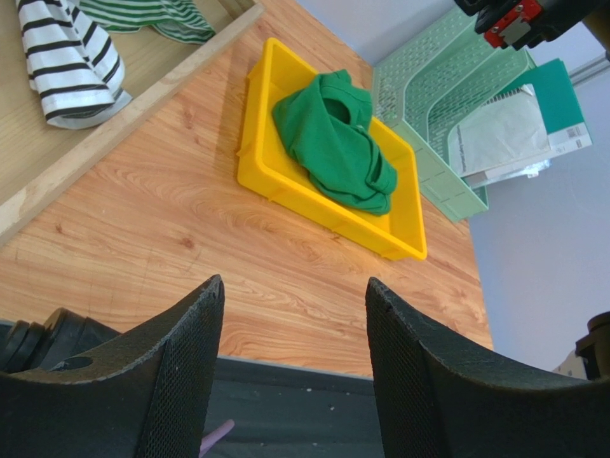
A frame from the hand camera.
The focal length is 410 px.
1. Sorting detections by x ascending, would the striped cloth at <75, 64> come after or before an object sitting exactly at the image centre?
before
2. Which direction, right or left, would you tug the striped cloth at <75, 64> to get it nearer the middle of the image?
right
